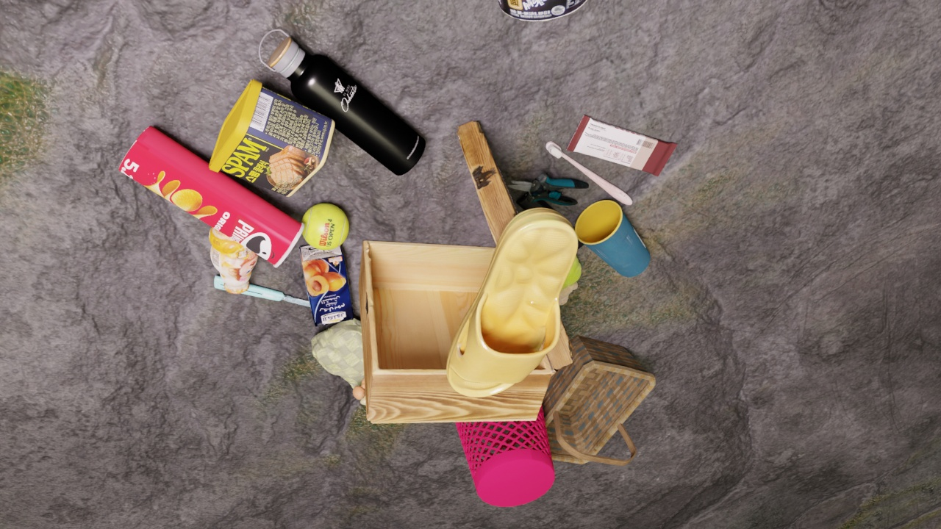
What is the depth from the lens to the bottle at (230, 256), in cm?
94.4
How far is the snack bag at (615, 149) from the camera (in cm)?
96.4
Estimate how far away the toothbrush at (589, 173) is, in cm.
98.5
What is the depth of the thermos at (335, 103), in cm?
83.0
